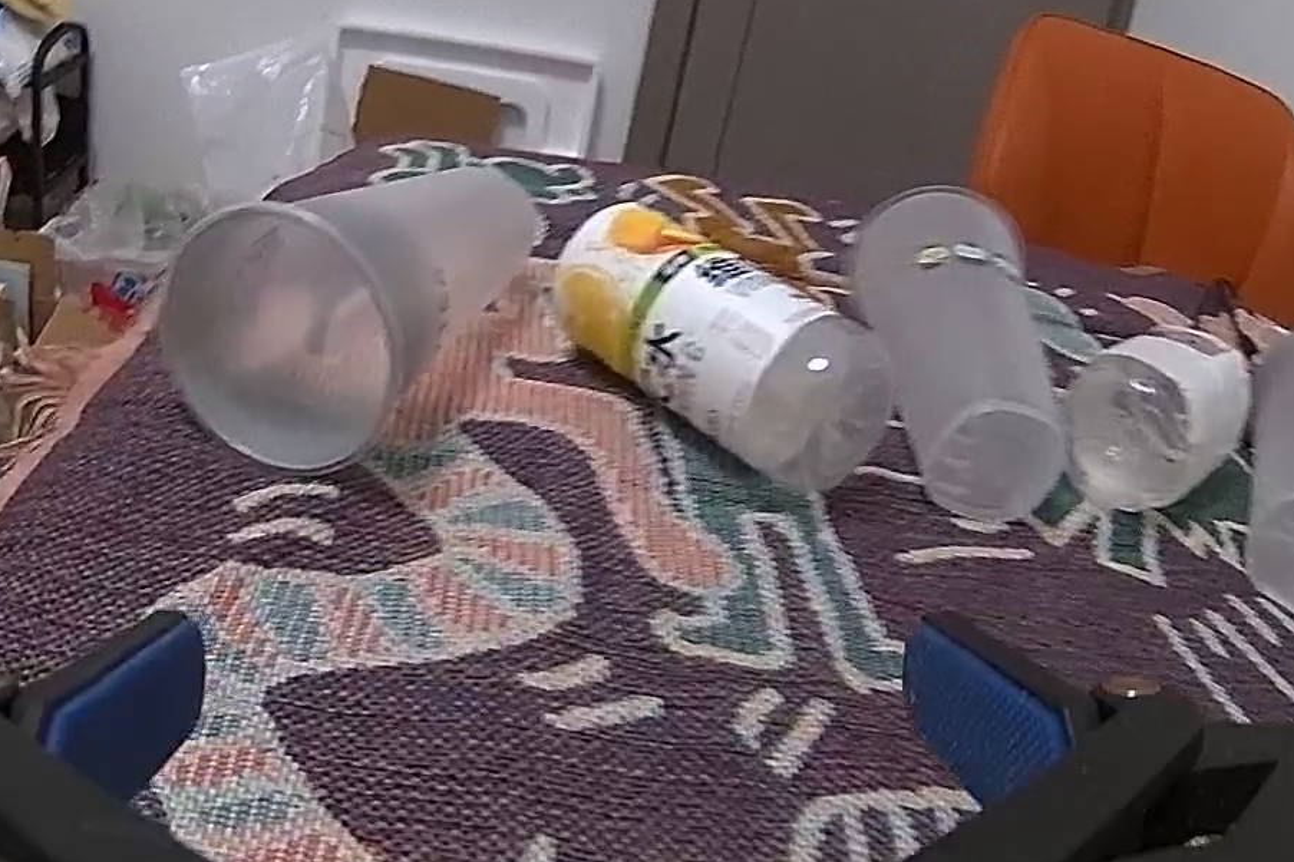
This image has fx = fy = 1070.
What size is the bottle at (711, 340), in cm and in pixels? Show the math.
Physical span ≈ 13.6 cm
Opposite edges: (562, 253), (880, 439)
Apparent span = √((880 − 562)² + (439 − 253)²) = 368 px
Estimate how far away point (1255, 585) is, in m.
0.361
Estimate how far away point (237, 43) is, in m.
1.755
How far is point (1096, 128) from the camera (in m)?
0.881
